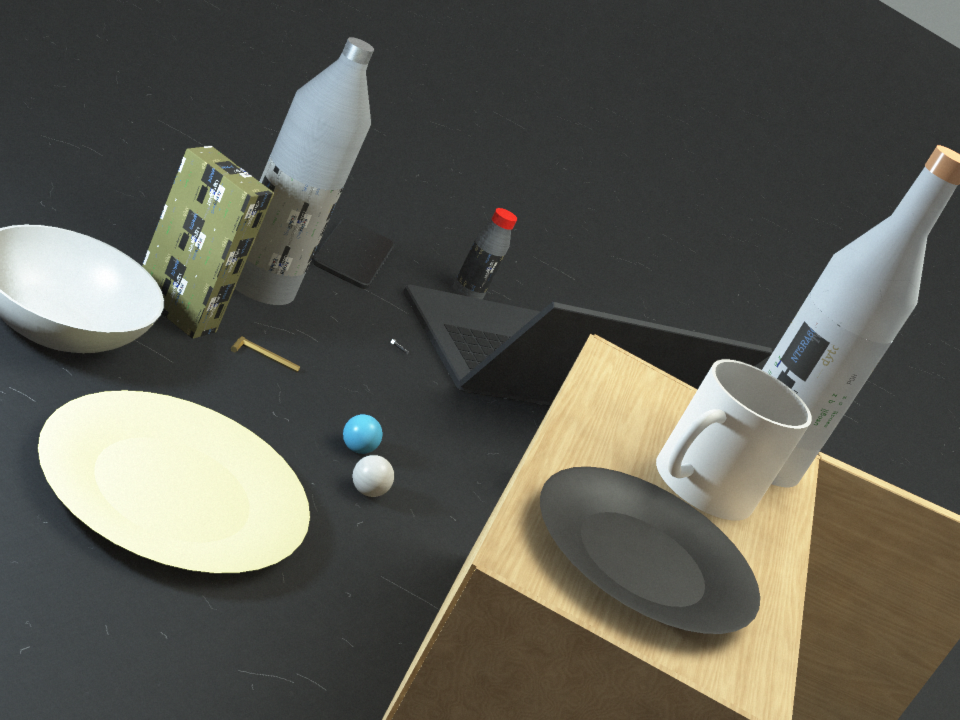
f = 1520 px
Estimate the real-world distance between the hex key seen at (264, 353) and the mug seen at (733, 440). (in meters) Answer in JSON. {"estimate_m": 0.64}
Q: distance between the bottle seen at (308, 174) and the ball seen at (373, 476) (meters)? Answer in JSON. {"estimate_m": 0.37}
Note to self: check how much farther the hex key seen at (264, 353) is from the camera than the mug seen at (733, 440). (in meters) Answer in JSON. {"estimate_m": 0.48}
